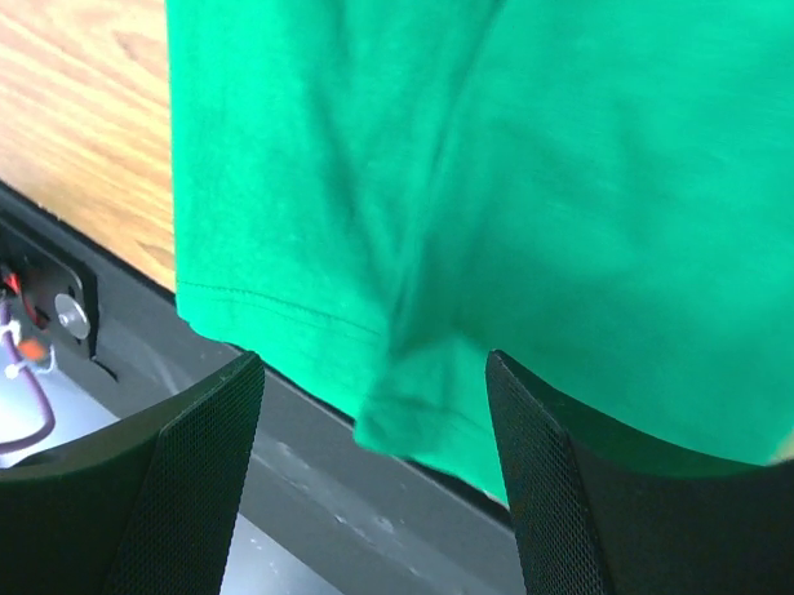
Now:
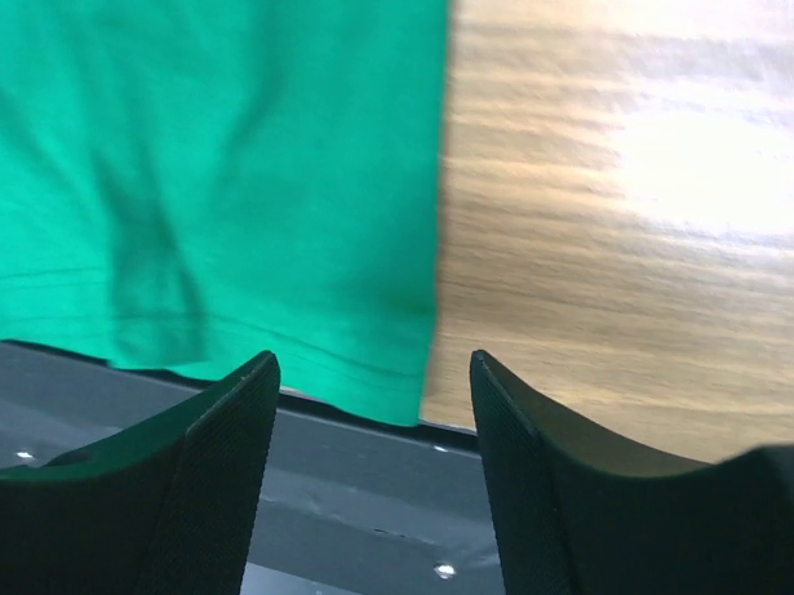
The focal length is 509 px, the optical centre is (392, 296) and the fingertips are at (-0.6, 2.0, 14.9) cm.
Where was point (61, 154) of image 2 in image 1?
[380, 222]
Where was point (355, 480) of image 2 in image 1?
out of view
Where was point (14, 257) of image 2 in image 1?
[273, 281]
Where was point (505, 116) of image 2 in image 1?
out of view
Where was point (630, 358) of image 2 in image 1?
out of view
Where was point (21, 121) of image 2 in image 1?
[350, 179]
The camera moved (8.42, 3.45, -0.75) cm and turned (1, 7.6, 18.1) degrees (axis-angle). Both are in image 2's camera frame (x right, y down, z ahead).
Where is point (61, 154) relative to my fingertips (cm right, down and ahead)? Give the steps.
Match in image 1: (380, 222)
Lens distortion: small
Corrected for the turn = (380, 222) rotated by (-1, -7.6, -18.1) degrees = (292, 248)
Shift in x = 292 - 61 = 231 px
Pixels from centre = 292 - 392 = -100 px
Depth = (focal length · move right - pixels from centre · move ahead) / shift = (509 · 8.42 - (-100) · (-0.75)) / 231 = (4285.78 - 75) / 231 = 4210.78 / 231 = 18.2 cm
Right of the camera ≈ -12.0 cm
Down from the camera ≈ -5.2 cm
From the fingertips = (right, down, depth) - fingertips = (-12.0, -5.2, 18.2) - (-0.6, 2.0, 14.9) = (-11.4, -7.2, 3.3) cm
Would the fingertips close on that exact spot? no
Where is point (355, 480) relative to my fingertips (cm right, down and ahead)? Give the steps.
Match in image 1: out of view, so can't triangulate
Depth ≈ 23.3 cm
Right of the camera = (x - centre x) · depth / focal length = (355 - 392) · 23.3 / 509 = -1.7 cm
Down from the camera = (y - centre y) · depth / focal length = (480 - 296) · 23.3 / 509 = 8.4 cm
From the fingertips = (right, down, depth) - fingertips = (-1.7, 8.4, 23.3) - (-0.6, 2.0, 14.9) = (-1.1, 6.4, 8.4) cm
Would the fingertips close on that exact spot? no
